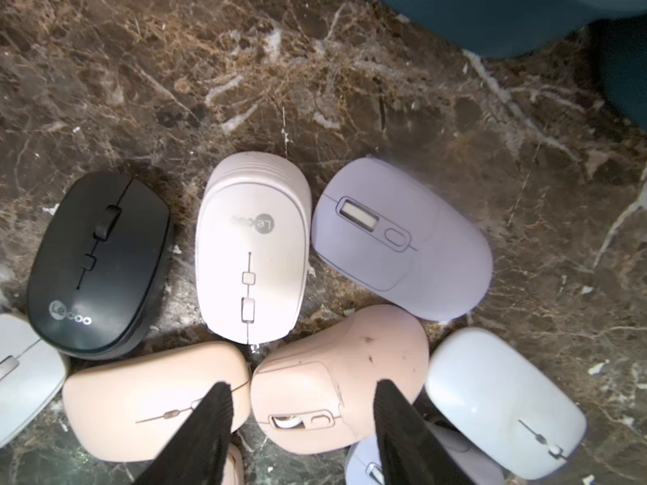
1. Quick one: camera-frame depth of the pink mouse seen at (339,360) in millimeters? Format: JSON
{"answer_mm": 147}
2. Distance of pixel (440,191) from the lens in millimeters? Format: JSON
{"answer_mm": 168}
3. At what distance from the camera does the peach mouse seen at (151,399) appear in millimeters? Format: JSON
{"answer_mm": 148}
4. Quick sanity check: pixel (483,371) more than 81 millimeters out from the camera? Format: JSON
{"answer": true}
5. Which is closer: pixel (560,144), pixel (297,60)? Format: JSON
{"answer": "pixel (297,60)"}
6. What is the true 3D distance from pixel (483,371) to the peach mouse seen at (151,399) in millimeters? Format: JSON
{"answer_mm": 196}
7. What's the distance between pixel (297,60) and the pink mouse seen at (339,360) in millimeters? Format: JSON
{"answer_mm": 153}
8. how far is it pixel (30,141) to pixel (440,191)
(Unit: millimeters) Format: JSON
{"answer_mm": 233}
